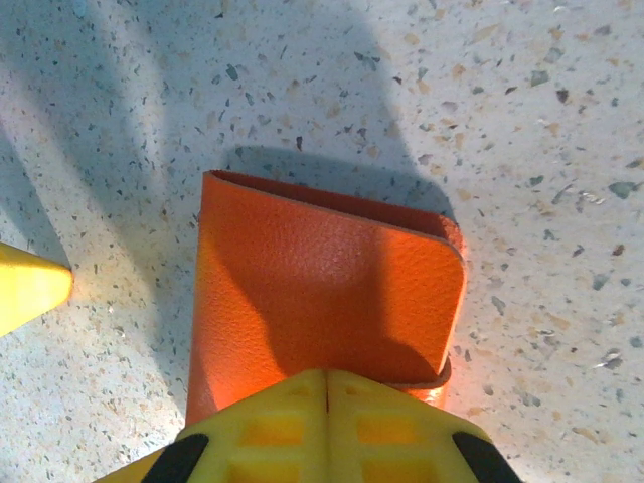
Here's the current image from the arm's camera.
1. Forward distance along the gripper's axis, fingertips to the card holder at <322, 292>? Reply in plain English.
About 0.010 m along the axis.
2. I need to point straight at the card holder at <322, 292>. How much left/right, how much up/down? Reply in plain English.
0.002 m left and 0.022 m up, then it's aligned.
